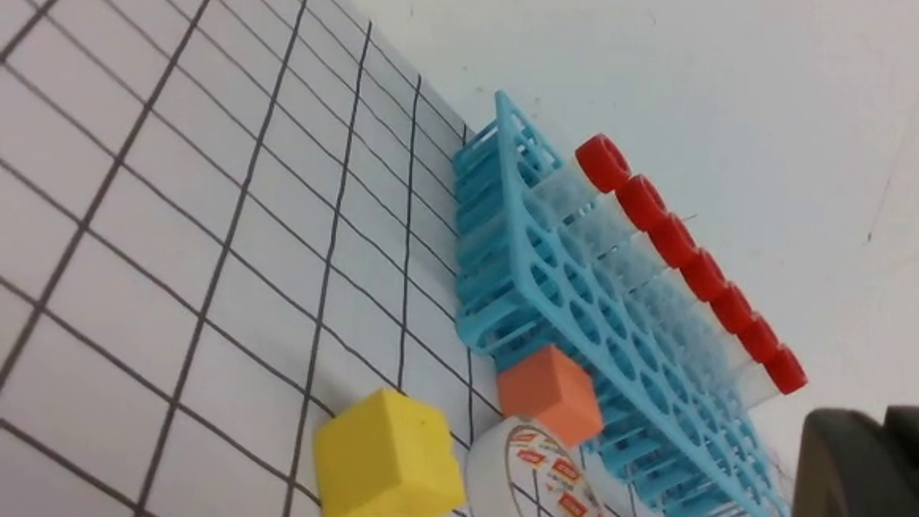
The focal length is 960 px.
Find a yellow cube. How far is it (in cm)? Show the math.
Position in the image: (388, 476)
Edge pixels: (319, 483), (451, 449)
Span in pixels = sqrt((451 - 319)^2 + (483 - 449)^2) = 136 px
True span ≈ 4.4 cm
Distance = focal length * true span / span in pixels = 960 * 4.4 / 136 = 31.1 cm
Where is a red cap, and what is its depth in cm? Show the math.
Position in the image: (599, 159)
Edge pixels: (585, 142), (620, 182)
Span in pixels = sqrt((620 - 585)^2 + (182 - 142)^2) = 53 px
True span ≈ 2.8 cm
Distance = focal length * true span / span in pixels = 960 * 2.8 / 53 = 50.7 cm
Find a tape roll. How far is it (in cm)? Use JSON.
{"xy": [515, 454], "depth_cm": 44.2}
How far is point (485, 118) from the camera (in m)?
0.66
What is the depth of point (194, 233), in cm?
33.0
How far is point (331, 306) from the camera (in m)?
0.38
